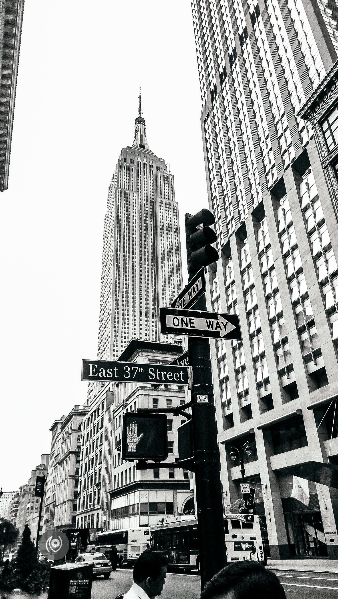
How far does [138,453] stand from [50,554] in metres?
10.1

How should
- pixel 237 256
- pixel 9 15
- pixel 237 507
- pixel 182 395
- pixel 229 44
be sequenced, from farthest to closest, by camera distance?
pixel 182 395, pixel 229 44, pixel 237 256, pixel 237 507, pixel 9 15

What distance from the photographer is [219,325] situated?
5.43m

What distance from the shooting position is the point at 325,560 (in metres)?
31.2

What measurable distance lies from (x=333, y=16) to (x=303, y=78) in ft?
23.8

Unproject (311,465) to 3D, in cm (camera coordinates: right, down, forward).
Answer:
(899, 1044, 2688)

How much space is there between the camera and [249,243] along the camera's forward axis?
1956 inches

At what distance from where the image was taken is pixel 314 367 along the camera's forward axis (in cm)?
3712

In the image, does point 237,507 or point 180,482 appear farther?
point 180,482

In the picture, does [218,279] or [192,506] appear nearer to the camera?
[218,279]

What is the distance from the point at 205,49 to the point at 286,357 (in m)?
60.6

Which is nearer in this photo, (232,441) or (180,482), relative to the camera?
(232,441)

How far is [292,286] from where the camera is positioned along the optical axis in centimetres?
4134

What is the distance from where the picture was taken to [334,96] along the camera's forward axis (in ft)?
114

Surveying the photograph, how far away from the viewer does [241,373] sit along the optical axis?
161 ft

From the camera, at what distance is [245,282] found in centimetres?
5066

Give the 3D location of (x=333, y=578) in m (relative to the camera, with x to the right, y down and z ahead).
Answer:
(6.90, 11.68, 17.89)

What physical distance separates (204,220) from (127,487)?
238ft

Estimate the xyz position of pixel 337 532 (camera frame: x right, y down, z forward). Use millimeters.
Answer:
(12424, 17163, 31469)

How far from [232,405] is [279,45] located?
41.2m

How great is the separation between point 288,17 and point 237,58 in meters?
13.9

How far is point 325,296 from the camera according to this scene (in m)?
36.7

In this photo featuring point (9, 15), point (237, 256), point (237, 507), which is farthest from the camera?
point (237, 256)
